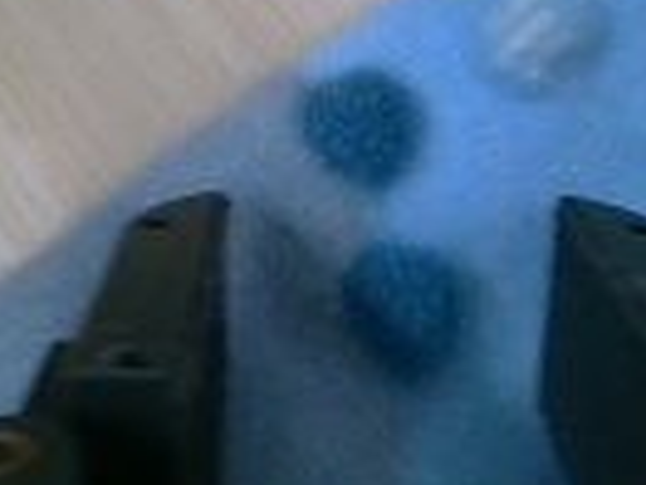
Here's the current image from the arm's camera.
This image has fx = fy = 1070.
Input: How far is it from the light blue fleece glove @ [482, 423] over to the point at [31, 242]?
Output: The distance is about 7.0 cm.
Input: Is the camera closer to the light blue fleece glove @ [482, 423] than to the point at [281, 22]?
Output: yes
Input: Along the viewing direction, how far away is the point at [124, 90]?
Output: It's about 14.1 cm away.
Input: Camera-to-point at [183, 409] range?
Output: It's roughly 7.0 cm from the lens.
